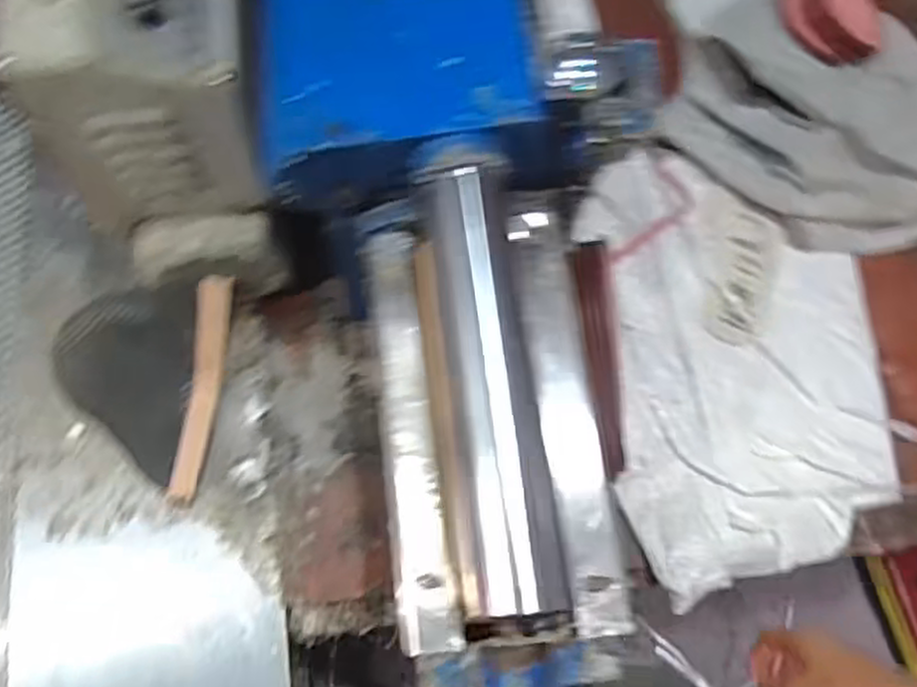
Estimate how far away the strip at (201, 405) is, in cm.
72.8
